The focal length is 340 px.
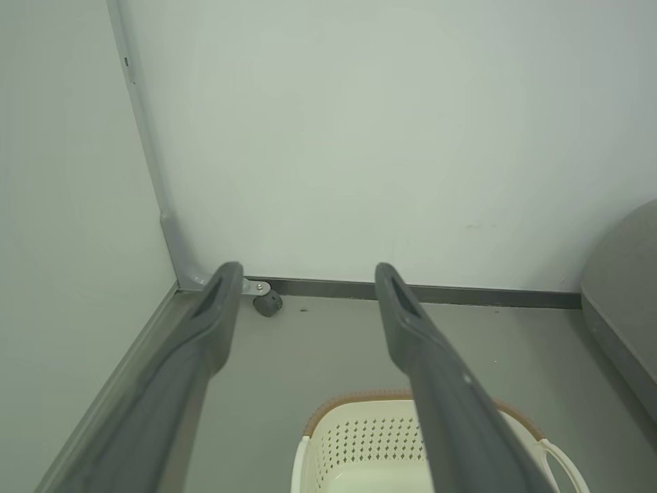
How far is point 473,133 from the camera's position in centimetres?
60.7

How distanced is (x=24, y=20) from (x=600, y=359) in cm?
107.6

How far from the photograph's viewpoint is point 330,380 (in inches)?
24.60

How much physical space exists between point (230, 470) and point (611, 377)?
2.373 feet

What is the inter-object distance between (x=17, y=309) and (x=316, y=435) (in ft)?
1.304

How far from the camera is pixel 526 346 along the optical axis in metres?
0.707

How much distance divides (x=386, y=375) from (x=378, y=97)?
1.668ft

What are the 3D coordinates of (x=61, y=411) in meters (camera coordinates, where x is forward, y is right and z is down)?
(0.418, -0.375, 0.232)

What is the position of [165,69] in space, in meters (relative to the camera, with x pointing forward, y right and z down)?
(0.559, -0.281, -0.307)

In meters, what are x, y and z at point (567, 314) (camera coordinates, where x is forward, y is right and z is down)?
(0.783, 0.552, 0.158)

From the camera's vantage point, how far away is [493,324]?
756 millimetres

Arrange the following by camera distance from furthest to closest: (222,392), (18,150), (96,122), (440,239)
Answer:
(440,239) > (222,392) > (96,122) > (18,150)

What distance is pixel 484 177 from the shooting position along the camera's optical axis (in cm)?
64.8

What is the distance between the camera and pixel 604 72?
54.4 centimetres

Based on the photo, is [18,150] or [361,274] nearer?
[18,150]

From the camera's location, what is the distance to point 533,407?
59.3 cm

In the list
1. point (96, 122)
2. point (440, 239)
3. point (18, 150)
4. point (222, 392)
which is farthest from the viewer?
point (440, 239)

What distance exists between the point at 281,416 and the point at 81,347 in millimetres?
338

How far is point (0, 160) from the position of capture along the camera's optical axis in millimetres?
328

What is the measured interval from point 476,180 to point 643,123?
0.916 ft

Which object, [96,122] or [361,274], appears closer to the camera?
[96,122]

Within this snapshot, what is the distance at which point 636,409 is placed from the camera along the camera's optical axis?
0.585 meters

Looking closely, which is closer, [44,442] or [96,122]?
[44,442]
